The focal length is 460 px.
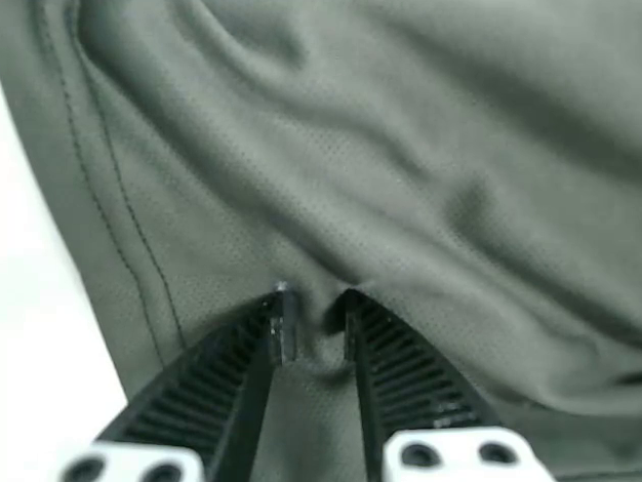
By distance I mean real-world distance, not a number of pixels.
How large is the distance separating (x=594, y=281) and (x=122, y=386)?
0.452 feet

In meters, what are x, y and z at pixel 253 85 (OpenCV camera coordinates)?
(-0.017, -0.040, 0.118)

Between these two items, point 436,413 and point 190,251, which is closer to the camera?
point 436,413

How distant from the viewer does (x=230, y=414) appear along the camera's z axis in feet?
0.286

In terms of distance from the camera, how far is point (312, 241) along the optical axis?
0.408 ft

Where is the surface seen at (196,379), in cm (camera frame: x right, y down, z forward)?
(-2.5, 2.8, 9.4)

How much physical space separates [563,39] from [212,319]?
0.115m

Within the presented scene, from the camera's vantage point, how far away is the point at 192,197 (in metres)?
0.125

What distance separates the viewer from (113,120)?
121 millimetres

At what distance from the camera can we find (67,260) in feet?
0.414

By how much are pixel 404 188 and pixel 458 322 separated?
0.041 meters

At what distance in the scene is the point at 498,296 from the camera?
0.437 ft

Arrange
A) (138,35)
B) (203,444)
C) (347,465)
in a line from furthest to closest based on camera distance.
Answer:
(347,465), (138,35), (203,444)

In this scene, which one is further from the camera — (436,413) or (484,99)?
(484,99)

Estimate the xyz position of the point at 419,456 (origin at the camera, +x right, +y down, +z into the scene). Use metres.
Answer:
(0.016, 0.035, 0.076)

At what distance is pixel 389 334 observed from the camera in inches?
4.19

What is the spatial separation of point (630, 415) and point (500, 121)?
102 millimetres

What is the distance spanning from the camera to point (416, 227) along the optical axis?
12.9cm

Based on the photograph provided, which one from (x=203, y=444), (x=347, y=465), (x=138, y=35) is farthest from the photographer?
(x=347, y=465)

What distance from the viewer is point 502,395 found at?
14.3cm

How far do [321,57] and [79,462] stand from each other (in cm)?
9.9

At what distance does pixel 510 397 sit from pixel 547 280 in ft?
0.128

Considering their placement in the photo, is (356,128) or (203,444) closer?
(203,444)
